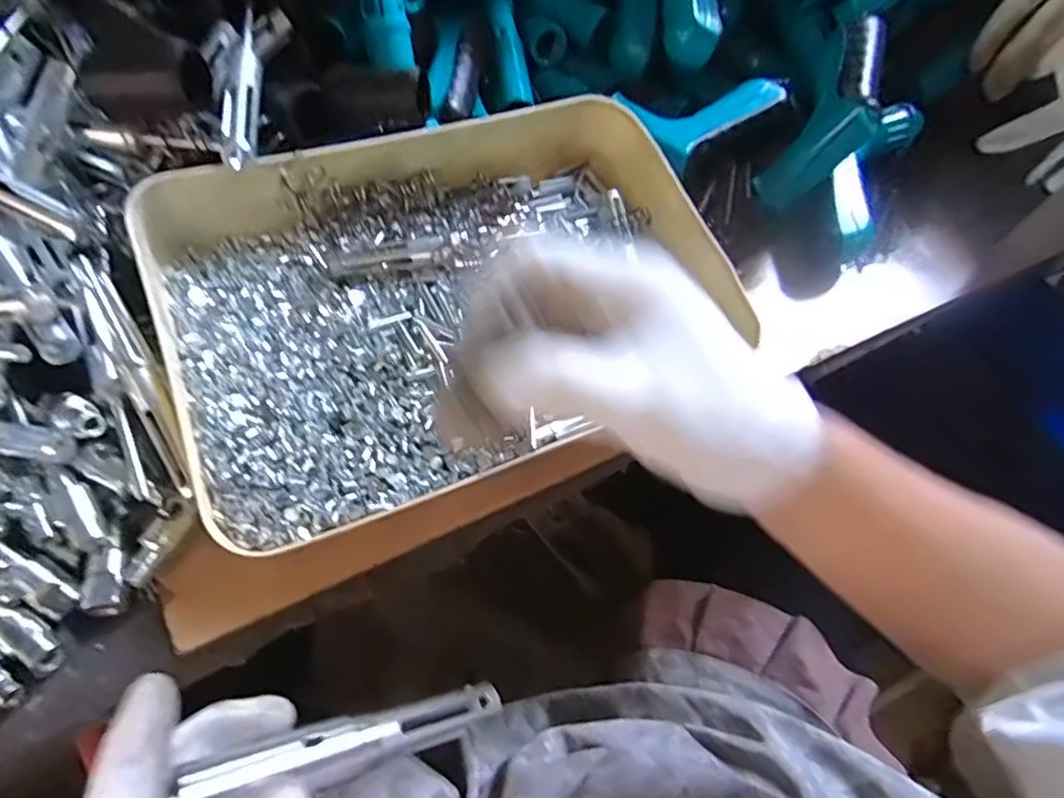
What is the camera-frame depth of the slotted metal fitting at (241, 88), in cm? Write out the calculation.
Opposite edges: (247, 7), (235, 171)
True span across the line of sight ≈ 9.6 cm
Span in pixels = √((247 - 235)² + (171 - 7)²) = 164 px
Focal length ≈ 610 px
Distance = focal length · true span / span in pixels = 610 · 9.6 / 164 = 35.7 cm
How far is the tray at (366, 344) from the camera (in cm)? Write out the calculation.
Opposite edges: (170, 384), (718, 244)
True span across the line of sight ≈ 33.7 cm
Span in pixels = √((718 - 170)² + (384 - 244)²) = 566 px
Distance = focal length · true span / span in pixels = 610 · 33.7 / 566 = 36.3 cm
